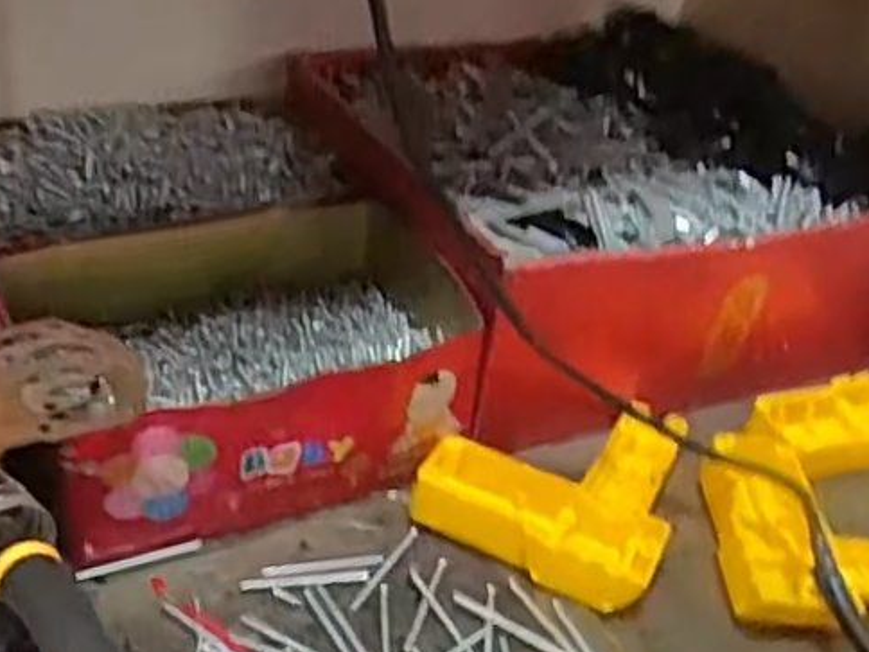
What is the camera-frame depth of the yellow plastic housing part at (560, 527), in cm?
56.7
